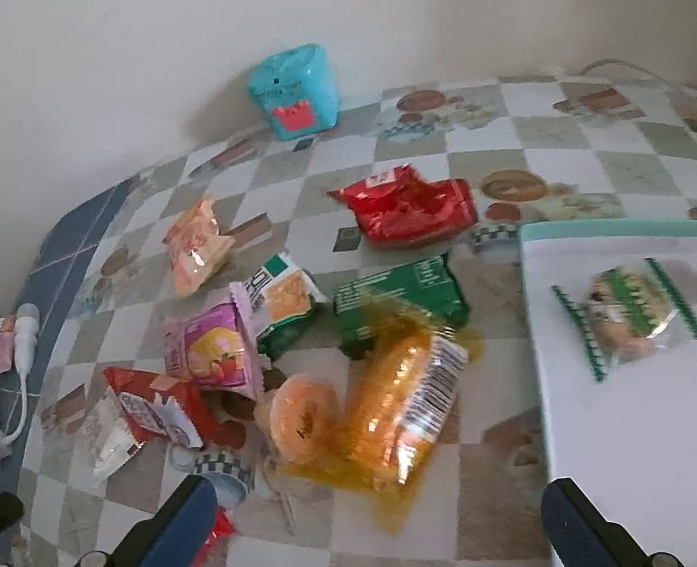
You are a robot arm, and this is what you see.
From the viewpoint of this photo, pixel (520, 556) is 6in away.
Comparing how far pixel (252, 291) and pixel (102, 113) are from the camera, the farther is pixel (102, 113).
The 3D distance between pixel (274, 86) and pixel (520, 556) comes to 17in.
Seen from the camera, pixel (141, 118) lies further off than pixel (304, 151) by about 3in.
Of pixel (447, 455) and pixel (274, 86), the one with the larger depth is pixel (274, 86).
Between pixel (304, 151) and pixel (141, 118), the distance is 11in.
